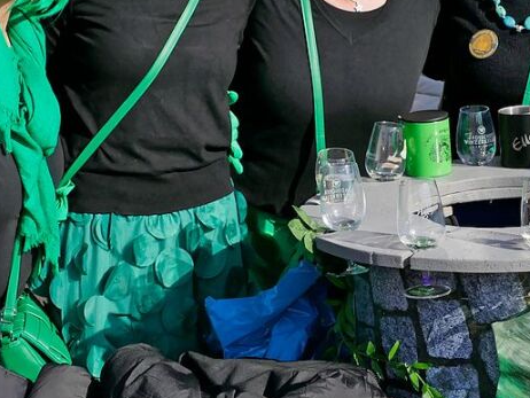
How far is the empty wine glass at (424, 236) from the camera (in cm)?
301.6
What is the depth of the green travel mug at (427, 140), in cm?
350.2
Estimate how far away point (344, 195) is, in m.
3.160
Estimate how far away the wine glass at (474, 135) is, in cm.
363.1
